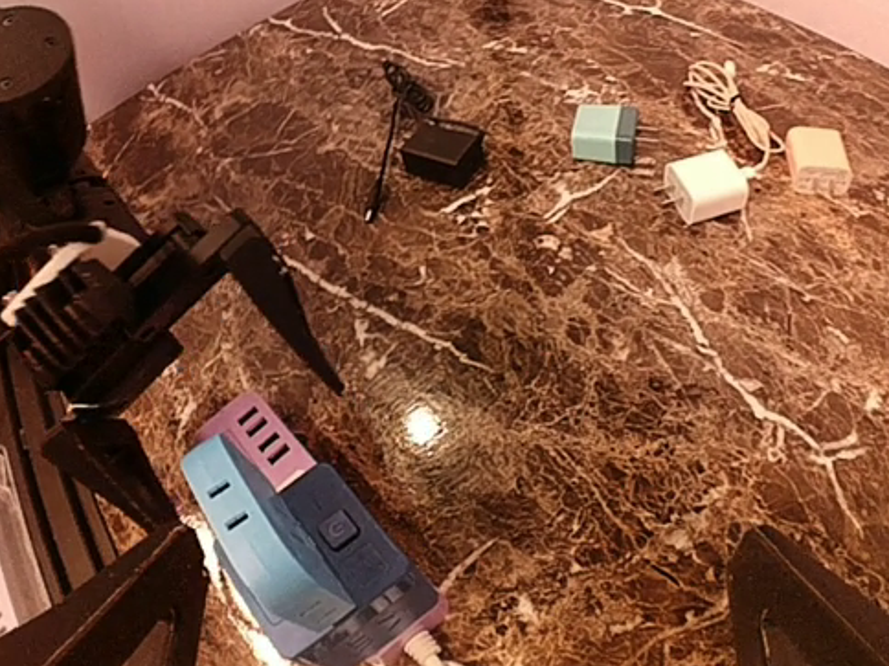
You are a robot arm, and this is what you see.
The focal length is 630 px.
Turn the image a quarter turn anticlockwise: which of the light blue plug block at (274, 560) or the adapter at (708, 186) is then nearer the right-hand edge?
=> The light blue plug block.
In image terms, which way, right or left, should the gripper shift to go from the adapter over to the light blue plug block at (274, 560)?
=> Left.
After swapping the adapter with the light blue plug block at (274, 560), is the light blue plug block at (274, 560) on the left or right side of the adapter, as seen by the camera?
=> Right.
If a scanner read this picture from top to bottom, which of the light blue plug block at (274, 560) or the adapter would get scanned last?
=> The light blue plug block.
Suppose both were swapped for identical balls at the same spots. Which ball would appear tinier, the light blue plug block at (274, 560) or the adapter?
=> The adapter.
